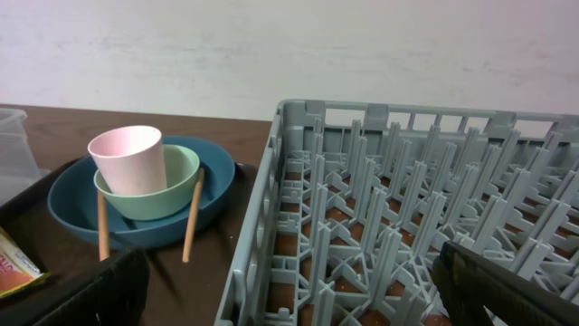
Quick one, camera's view: which side of the pink cup is farther from the gripper, right or left?
=> left
Tapping the snack wrapper on its right side as the camera sees it: will that move the snack wrapper away from the pink cup?
=> yes
If the gripper's lateral error is its position minus the snack wrapper's, with rightward positive in the camera view, is that error positive or negative?
=> positive
If pixel rows were numbered from the bottom of the photo upward, which of the pink cup or the snack wrapper would sit on a lower-numbered row?
=> the snack wrapper
